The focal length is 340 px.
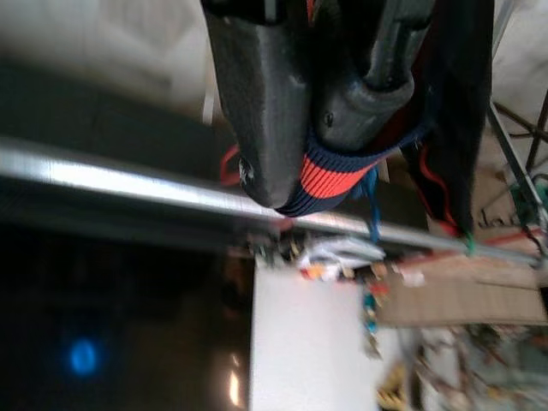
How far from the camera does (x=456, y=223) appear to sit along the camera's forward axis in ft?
1.819

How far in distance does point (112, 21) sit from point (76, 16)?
10.2cm

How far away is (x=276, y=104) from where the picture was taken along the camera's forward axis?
8.8 cm

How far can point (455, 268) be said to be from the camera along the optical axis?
1.111 metres

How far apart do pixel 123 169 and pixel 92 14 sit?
3.144ft

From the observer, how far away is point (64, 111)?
910 millimetres

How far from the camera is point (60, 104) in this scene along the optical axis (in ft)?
2.987

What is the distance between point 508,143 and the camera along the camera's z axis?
31.38 inches

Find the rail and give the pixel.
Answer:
(129, 184)

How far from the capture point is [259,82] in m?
0.085

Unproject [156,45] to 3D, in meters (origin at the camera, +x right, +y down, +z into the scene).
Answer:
(-0.385, -0.542, 1.116)

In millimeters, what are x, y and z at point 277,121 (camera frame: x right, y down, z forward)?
(1, -23, 89)

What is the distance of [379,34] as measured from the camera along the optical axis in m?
0.076
